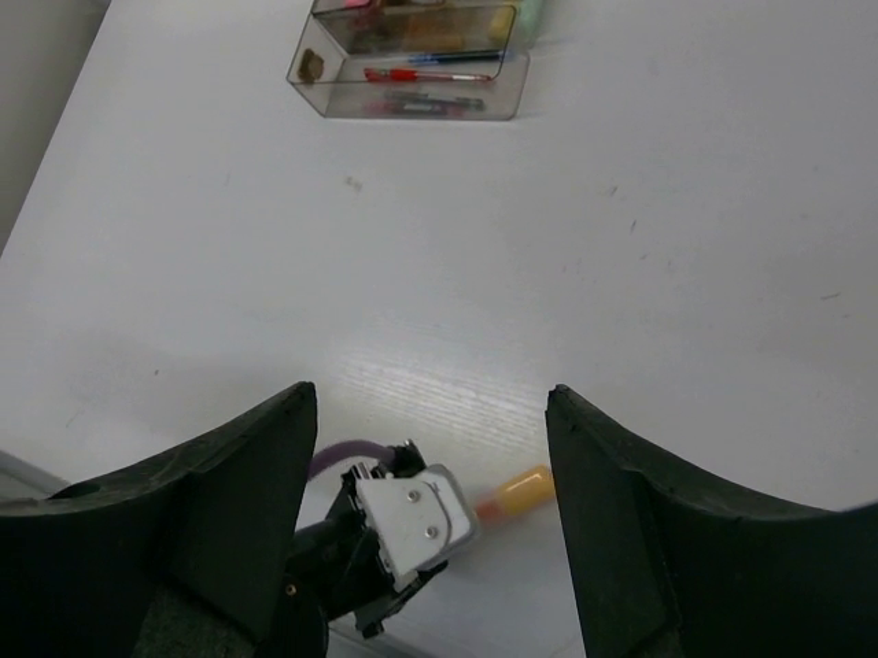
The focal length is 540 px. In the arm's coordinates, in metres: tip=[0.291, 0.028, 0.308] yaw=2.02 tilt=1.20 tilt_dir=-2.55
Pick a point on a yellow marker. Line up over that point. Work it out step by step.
Yellow marker: pixel (528, 490)
Spot straight below the gripper: (578, 457)
Error right in the image ~ -0.037 m
Error up in the image ~ -0.024 m
Image right, in the arm's axes = (cos(yaw), sin(yaw)) = (cos(2.02), sin(2.02)) = (-0.434, 0.901)
Image up, in the arm's axes = (-sin(yaw), cos(yaw)) = (-0.901, -0.434)
Move = error right * image right + error up * image up = -0.037 * (-0.434, 0.901) + (-0.024) * (-0.901, -0.434) = (0.038, -0.023) m
Goal = tip + move = (0.291, 0.028) + (0.038, -0.023) = (0.329, 0.005) m
Distance to move = sqrt(0.038**2 + (-0.023)**2) = 0.044 m
Already lined up (within 0.02 m)? 0.044 >= 0.02, so no
